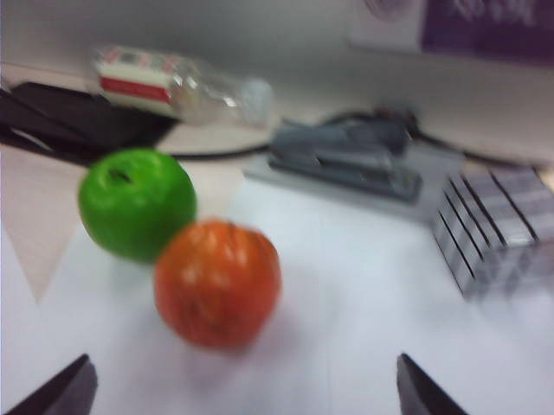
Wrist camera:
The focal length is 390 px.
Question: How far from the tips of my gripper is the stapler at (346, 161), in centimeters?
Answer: 26.5cm.

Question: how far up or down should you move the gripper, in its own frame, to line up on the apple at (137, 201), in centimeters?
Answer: Down by 5.4cm.

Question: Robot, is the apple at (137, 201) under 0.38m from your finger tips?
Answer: Yes.

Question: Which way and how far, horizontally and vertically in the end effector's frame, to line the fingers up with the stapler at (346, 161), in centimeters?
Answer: Right by 6.0cm, down by 6.3cm.

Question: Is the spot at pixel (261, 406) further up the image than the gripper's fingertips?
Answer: No.

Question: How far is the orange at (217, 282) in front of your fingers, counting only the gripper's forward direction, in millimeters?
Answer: 95mm.

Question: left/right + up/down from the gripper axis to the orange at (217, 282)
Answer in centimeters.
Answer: Left by 2.7cm, down by 6.2cm.

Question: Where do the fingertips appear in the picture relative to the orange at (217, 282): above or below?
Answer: Below.

